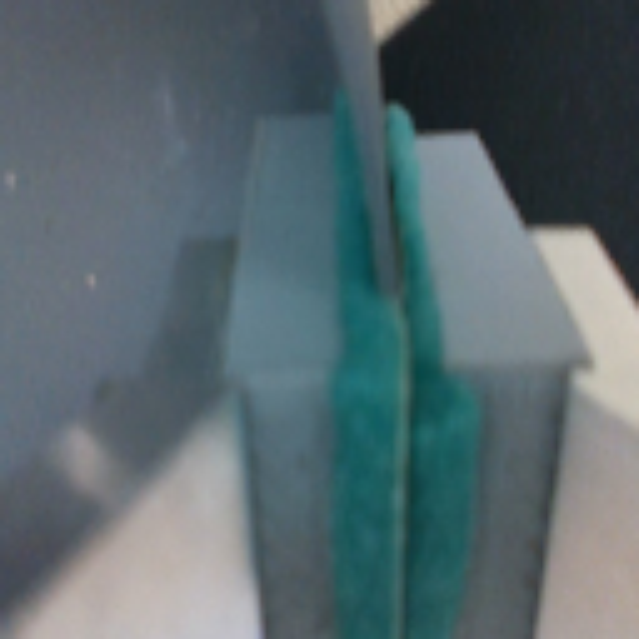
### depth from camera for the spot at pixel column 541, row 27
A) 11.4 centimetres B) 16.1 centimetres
B

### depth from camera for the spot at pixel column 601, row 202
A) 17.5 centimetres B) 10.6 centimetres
A

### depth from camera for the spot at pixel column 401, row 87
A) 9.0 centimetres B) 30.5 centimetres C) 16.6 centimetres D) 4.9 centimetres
C

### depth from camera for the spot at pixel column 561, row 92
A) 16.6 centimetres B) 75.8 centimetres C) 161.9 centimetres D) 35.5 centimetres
A

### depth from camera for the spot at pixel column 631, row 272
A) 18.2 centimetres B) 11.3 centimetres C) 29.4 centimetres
A

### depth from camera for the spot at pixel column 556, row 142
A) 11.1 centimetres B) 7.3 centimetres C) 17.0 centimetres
C

